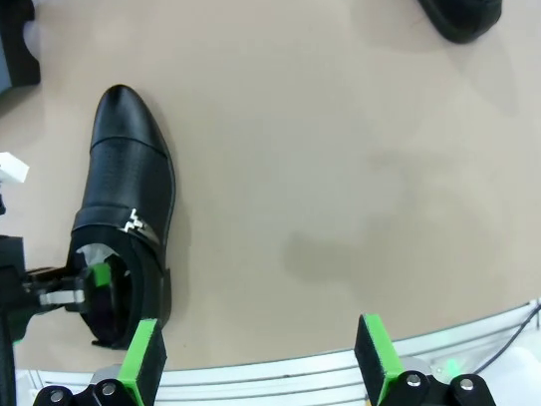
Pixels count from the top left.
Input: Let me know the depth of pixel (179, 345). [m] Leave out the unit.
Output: 0.395
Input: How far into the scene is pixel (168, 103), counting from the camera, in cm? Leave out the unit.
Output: 38.6
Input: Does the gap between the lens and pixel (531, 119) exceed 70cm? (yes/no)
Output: no
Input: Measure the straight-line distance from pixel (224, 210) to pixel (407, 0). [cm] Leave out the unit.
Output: 30.7
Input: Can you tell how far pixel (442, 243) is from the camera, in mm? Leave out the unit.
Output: 339
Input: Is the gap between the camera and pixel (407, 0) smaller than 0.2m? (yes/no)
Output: no
